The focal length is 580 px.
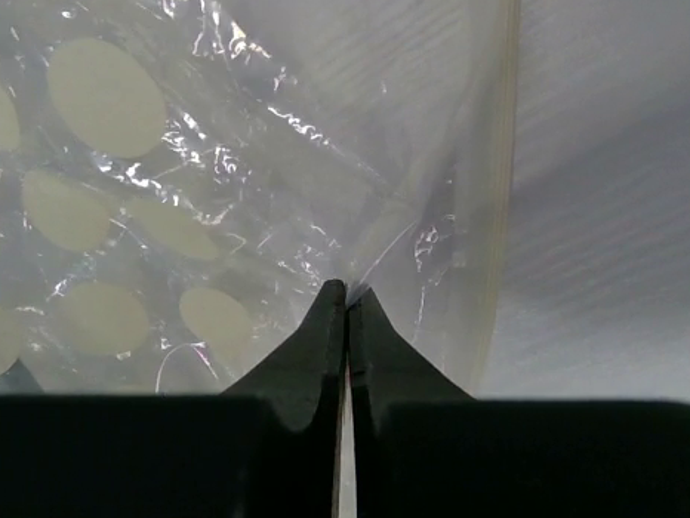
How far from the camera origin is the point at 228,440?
0.033 metres

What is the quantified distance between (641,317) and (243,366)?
0.117m

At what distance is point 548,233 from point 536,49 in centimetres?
4.4

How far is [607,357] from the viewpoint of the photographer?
14.9 cm

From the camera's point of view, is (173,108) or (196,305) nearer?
(173,108)

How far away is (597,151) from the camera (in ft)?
0.425

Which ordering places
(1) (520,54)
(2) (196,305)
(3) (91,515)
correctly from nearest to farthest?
(3) (91,515), (1) (520,54), (2) (196,305)

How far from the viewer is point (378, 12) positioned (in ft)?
0.433

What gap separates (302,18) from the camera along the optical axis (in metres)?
0.136

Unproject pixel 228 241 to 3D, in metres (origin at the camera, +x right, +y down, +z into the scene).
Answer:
(-0.034, -0.005, 0.169)

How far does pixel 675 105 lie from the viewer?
11.9 cm

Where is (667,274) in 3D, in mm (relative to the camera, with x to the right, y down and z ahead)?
(76, 4, 135)

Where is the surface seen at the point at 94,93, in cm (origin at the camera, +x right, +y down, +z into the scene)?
(-7.0, -4.6, 16.0)

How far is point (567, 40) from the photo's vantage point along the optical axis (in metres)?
0.122

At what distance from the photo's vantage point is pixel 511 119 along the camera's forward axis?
133 millimetres

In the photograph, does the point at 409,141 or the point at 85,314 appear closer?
the point at 409,141

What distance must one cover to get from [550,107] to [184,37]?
0.093 meters

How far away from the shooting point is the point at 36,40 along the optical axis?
15.8 centimetres

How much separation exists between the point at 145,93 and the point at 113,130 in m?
0.017

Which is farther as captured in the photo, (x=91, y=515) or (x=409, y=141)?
(x=409, y=141)

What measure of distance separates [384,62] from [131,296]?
0.113m

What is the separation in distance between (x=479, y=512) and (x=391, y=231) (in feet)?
0.403

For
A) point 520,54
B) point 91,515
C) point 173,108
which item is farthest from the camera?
point 173,108
